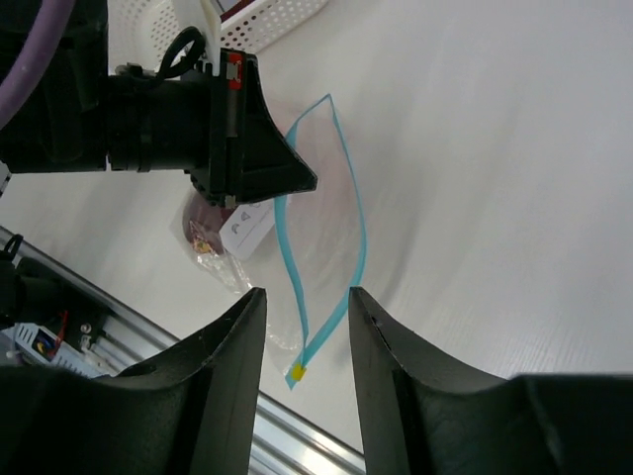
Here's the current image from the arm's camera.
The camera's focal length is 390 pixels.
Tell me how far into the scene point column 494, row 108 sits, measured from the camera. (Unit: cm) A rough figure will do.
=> Approximately 42 cm.
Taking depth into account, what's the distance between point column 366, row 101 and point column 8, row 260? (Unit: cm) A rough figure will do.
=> Somewhere around 50 cm.
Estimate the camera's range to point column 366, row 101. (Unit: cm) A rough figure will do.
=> Roughly 47 cm from the viewpoint.
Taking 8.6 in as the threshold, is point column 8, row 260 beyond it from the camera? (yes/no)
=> yes
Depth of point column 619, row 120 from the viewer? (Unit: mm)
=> It's 377 mm away.
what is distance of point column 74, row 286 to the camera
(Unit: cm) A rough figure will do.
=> I'd say 56 cm.
